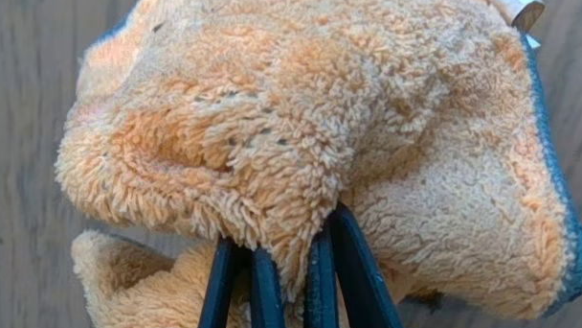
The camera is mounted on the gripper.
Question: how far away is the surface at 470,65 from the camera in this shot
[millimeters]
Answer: The depth is 141 millimeters.

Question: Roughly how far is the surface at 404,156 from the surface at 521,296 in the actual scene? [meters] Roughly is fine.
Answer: 0.04 meters

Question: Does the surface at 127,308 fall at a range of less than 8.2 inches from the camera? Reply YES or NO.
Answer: YES

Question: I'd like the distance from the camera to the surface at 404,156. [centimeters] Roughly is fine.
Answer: Roughly 13 centimeters from the viewpoint.

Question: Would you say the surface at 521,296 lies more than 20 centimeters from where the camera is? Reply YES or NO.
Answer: NO

